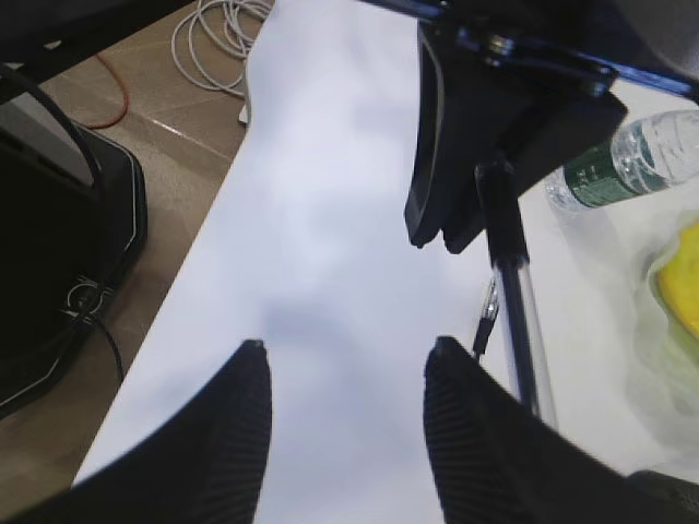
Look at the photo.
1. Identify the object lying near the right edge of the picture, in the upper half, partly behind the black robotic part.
It is a clear plastic bottle with a green label.
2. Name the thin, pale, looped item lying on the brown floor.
A coiled cable.
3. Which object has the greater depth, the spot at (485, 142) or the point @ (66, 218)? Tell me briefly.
Farther: the point @ (66, 218)
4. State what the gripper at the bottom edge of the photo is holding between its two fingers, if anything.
Nothing, it's empty.
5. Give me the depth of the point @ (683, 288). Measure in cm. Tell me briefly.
Somewhere near 51.5 cm.
